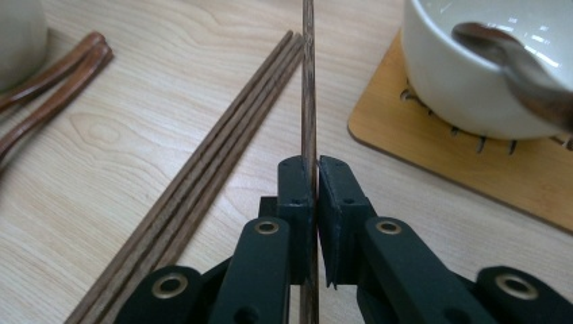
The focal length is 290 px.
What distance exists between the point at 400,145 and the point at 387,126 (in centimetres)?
1.4

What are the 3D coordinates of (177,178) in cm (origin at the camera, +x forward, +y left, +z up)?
(16.7, 6.1, -1.0)

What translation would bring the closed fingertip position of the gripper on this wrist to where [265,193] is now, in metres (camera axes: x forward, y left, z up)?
(0.051, 0.020, -0.011)

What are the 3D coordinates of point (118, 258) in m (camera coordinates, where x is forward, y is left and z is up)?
(0.149, 0.085, -0.049)

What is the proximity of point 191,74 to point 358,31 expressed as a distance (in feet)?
0.416

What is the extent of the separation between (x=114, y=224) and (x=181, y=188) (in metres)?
0.042

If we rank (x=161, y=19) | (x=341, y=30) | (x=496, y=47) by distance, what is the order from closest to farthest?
1. (x=496, y=47)
2. (x=341, y=30)
3. (x=161, y=19)

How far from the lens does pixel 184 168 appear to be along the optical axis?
170mm

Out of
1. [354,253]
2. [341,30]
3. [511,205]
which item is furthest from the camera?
[341,30]

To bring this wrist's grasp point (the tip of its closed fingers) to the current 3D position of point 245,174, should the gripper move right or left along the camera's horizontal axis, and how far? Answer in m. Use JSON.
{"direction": "left", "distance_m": 0.032}

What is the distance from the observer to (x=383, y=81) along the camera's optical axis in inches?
7.49

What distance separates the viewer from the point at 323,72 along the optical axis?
201 millimetres

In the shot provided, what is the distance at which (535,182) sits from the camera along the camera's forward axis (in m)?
0.153

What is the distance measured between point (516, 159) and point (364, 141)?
82 mm

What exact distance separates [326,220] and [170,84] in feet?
0.553

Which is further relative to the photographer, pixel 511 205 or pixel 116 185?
pixel 116 185

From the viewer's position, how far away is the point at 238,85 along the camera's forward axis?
0.201 m

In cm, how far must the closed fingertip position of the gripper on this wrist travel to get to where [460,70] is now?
7.4

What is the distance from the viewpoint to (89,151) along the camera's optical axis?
185 millimetres

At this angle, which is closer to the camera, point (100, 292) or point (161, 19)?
point (100, 292)

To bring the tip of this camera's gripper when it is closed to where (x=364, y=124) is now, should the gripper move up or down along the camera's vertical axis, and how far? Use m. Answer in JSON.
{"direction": "up", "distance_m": 0.029}

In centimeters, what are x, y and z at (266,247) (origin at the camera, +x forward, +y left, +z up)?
(6.4, 0.4, -1.9)

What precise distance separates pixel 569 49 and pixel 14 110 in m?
0.352

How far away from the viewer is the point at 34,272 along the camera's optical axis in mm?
152

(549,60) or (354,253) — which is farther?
(549,60)

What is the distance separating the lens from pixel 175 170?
175mm

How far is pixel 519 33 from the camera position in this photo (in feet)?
0.586
